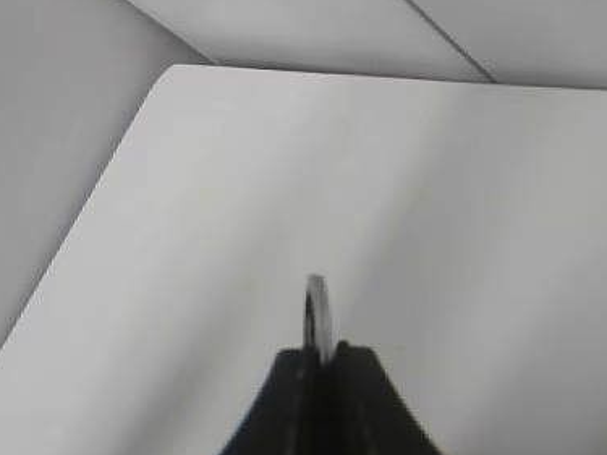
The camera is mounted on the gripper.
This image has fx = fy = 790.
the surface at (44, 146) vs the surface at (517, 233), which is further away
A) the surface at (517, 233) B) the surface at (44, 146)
B) the surface at (44, 146)
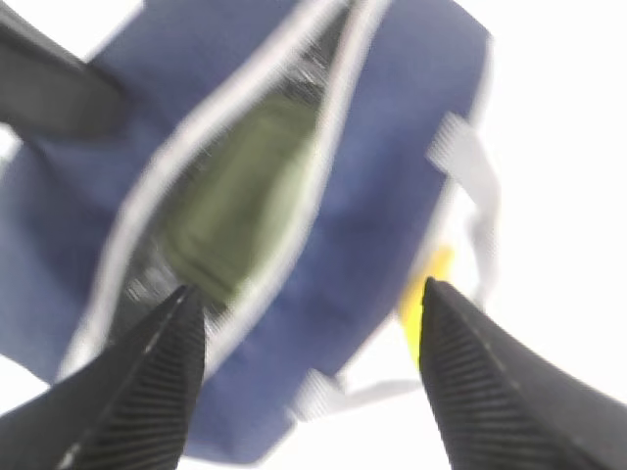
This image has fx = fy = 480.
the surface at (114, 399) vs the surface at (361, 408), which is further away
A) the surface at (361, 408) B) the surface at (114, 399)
A) the surface at (361, 408)
